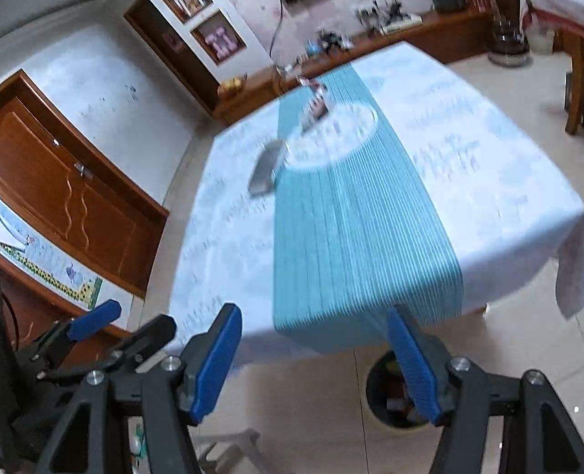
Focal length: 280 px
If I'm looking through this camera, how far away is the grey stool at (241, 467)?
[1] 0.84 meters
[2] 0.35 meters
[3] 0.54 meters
[1] 0.84 meters
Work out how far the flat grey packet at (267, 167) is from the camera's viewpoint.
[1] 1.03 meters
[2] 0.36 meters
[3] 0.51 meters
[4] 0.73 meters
[3] 0.51 meters
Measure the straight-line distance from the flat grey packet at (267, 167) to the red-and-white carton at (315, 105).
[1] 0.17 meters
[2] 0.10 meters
[1] 0.17 meters
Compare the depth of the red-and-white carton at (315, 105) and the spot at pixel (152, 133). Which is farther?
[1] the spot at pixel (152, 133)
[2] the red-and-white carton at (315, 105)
[1] the spot at pixel (152, 133)
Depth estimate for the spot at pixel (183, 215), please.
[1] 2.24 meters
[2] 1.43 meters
[1] 2.24 meters
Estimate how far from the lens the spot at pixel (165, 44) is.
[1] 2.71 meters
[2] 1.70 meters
[1] 2.71 meters
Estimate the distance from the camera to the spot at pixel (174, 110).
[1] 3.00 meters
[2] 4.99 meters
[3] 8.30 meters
[1] 3.00 meters
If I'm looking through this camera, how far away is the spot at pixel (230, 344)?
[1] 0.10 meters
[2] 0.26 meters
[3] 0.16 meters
[1] 0.10 meters
